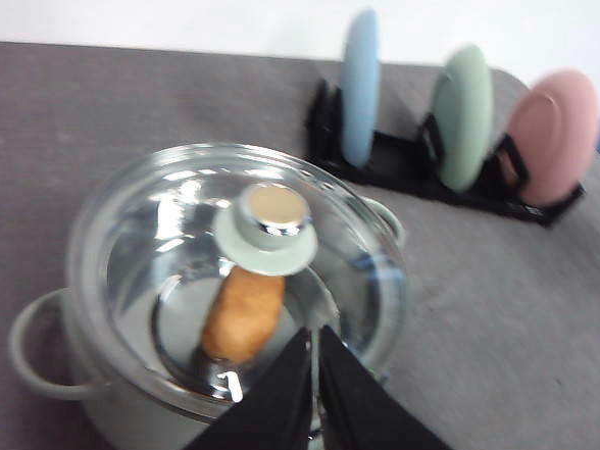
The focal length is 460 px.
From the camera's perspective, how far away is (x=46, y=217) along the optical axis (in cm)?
48.6

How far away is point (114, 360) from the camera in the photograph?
26.8 centimetres

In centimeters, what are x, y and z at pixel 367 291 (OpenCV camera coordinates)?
(5.9, 5.8, 40.1)

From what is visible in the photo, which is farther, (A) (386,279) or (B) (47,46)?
(B) (47,46)

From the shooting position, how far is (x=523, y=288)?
621mm

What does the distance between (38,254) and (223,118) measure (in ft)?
1.053

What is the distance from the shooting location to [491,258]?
25.33 inches

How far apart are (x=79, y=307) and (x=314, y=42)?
717mm

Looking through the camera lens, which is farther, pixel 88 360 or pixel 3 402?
pixel 3 402

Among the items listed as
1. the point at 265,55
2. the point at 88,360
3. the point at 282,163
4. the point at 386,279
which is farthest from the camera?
the point at 265,55

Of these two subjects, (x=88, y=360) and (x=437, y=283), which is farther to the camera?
(x=437, y=283)

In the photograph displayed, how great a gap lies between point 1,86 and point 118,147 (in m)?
0.170

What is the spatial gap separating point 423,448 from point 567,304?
657mm

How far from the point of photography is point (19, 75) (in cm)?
61.7

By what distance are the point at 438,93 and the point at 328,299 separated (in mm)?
397

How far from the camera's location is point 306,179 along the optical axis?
1.366 ft

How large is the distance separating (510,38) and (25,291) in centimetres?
105.6

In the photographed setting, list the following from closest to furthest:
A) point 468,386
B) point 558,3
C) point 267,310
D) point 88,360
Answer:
point 88,360 → point 267,310 → point 468,386 → point 558,3

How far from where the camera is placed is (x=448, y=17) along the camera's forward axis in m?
0.936

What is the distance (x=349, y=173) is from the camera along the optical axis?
0.659 meters

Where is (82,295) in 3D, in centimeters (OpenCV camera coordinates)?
(-13.1, 4.2, 28.4)

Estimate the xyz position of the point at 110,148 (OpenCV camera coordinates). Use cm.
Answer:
(-23.0, -9.3, 57.6)

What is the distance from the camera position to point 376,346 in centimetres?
33.6
